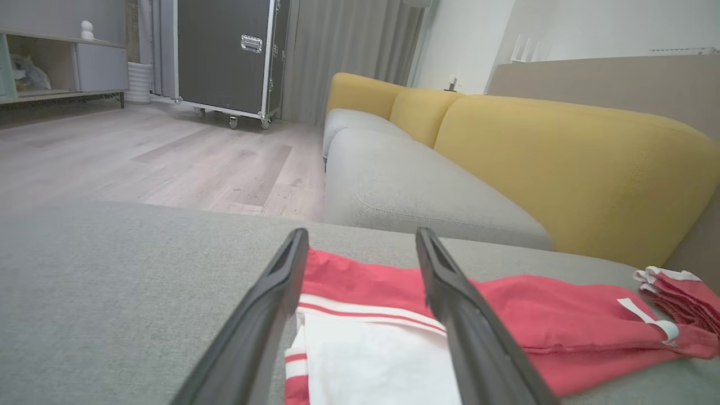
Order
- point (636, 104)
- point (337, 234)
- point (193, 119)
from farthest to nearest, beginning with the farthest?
point (193, 119), point (636, 104), point (337, 234)

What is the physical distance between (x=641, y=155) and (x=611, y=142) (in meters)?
0.074

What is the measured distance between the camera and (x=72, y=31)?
1.940 metres

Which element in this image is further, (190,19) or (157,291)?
(190,19)

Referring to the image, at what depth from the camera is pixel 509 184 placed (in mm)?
963

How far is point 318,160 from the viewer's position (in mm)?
2075

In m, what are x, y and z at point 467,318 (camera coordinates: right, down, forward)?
(0.027, 0.026, 0.067)

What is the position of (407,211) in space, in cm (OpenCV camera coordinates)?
(10.7, -0.7, 61.6)

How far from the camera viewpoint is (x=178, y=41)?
2.030 metres

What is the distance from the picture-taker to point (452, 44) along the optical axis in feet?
7.612

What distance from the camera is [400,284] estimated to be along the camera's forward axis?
24.0 centimetres

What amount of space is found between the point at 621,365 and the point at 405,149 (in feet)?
3.386

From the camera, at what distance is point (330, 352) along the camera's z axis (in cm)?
17.2

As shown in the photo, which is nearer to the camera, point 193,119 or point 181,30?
point 181,30

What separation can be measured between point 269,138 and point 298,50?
1488 mm

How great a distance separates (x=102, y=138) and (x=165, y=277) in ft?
6.360

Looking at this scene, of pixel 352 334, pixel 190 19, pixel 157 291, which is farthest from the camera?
pixel 190 19

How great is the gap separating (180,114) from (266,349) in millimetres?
3086

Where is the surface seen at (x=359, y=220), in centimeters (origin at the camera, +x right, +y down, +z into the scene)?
(0.0, 1.3, 60.9)

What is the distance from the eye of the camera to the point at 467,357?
6.2cm

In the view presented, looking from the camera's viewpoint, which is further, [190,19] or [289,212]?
[190,19]

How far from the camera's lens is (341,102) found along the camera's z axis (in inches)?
104.55

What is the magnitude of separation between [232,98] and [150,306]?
2.488 meters
